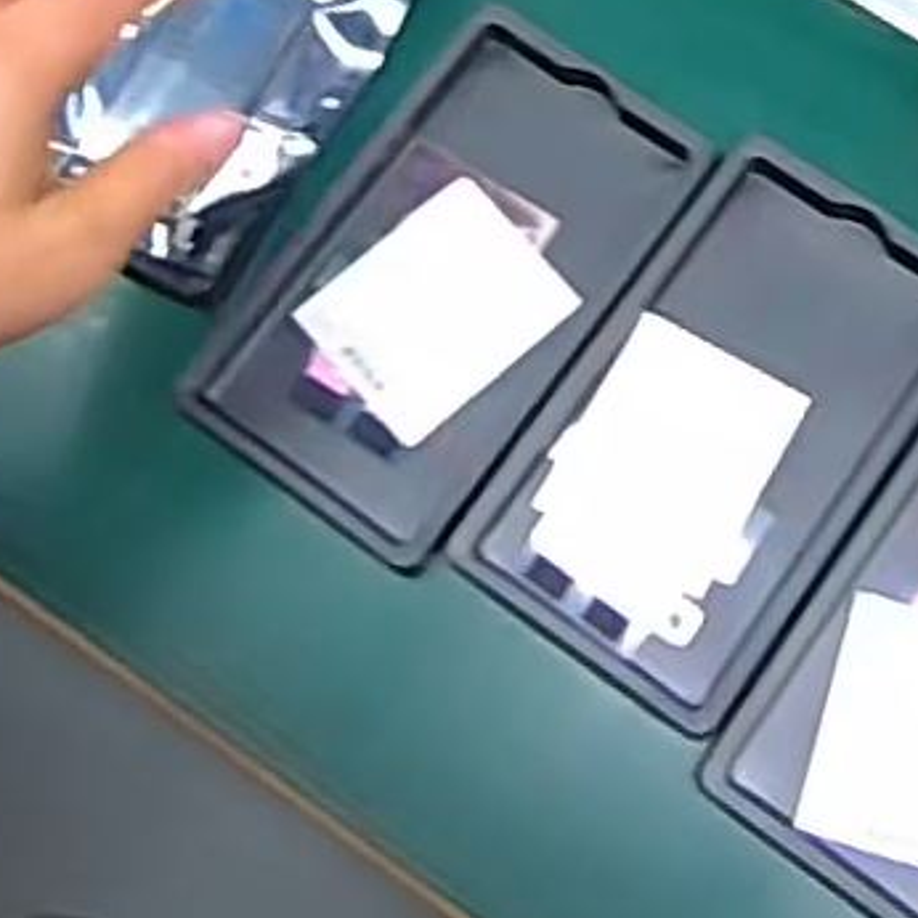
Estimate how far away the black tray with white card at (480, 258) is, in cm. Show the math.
Edges: (594, 71), (286, 487)
Actual size ≈ 16.0 cm
Size in pixels = √((594 - 286)² + (487 - 71)²) = 518 px
Focal length ≈ 1580 px
Distance from the camera = focal length × actual size / size in pixels = 1580 × 16.0 / 518 = 48.8 cm
